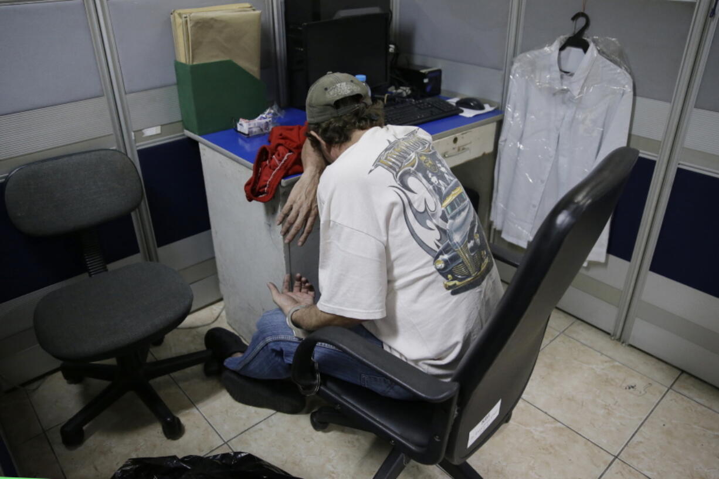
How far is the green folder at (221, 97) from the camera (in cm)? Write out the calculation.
Edges: (178, 97), (267, 97)
Physical size: about 32.4 cm
Apparent size = 267 - 178 = 89 px
Focal length: about 540 px
Distance from the camera = focal length * physical size / apparent size = 540 * 32.4 / 89 = 196.6 cm
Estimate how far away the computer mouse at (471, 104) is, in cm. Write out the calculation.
Edges: (455, 102), (484, 107)
Physical size: about 12.5 cm
Apparent size = sqrt((484 - 455)^2 + (107 - 102)^2) = 29 px
Distance from the camera = focal length * physical size / apparent size = 540 * 12.5 / 29 = 232.8 cm
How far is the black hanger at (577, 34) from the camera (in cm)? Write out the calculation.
Edges: (578, 11), (563, 50)
Physical size: about 14.8 cm
Apparent size = sqrt((578 - 563)^2 + (50 - 11)^2) = 42 px
Distance from the camera = focal length * physical size / apparent size = 540 * 14.8 / 42 = 190.3 cm
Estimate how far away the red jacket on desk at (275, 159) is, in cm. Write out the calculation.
Edges: (294, 125), (264, 202)
Physical size: about 25.3 cm
Apparent size = sqrt((294 - 264)^2 + (202 - 125)^2) = 83 px
Distance from the camera = focal length * physical size / apparent size = 540 * 25.3 / 83 = 164.6 cm
